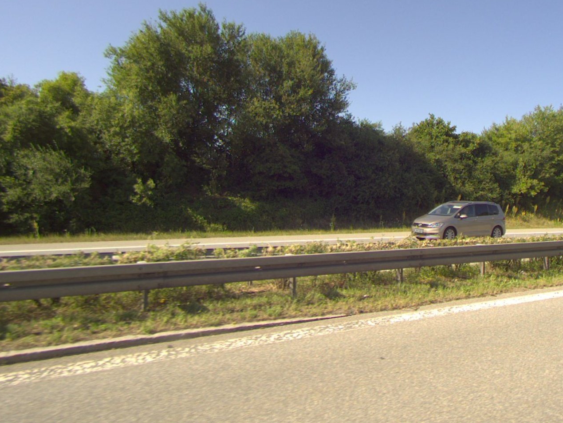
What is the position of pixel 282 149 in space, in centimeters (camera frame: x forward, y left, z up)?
(2371, -9, 323)

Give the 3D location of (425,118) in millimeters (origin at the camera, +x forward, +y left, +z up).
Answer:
(34156, -11682, 7204)

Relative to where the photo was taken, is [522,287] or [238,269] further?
[522,287]

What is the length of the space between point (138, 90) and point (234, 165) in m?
6.71

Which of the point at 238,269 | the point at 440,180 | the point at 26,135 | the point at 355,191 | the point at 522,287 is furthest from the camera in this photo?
the point at 440,180

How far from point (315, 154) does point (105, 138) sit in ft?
36.9

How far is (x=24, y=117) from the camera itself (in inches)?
761

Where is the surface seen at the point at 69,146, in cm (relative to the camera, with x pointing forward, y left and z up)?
(2084, 941, 279)

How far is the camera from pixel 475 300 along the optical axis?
6.01 m

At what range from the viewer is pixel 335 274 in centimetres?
708

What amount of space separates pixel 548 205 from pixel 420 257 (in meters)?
34.6

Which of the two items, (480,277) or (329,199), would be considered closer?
(480,277)

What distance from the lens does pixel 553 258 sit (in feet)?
30.9

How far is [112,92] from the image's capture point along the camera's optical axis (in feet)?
79.6

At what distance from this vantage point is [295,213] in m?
24.4

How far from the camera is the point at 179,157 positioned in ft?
71.6

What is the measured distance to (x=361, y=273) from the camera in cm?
725

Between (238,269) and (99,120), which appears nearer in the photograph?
(238,269)

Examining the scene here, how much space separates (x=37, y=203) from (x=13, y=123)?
3.86 meters

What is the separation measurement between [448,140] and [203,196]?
63.7ft

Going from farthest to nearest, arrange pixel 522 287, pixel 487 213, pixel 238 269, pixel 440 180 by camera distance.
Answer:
1. pixel 440 180
2. pixel 487 213
3. pixel 522 287
4. pixel 238 269

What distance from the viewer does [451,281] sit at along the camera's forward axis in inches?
278

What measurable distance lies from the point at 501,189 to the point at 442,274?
28472mm
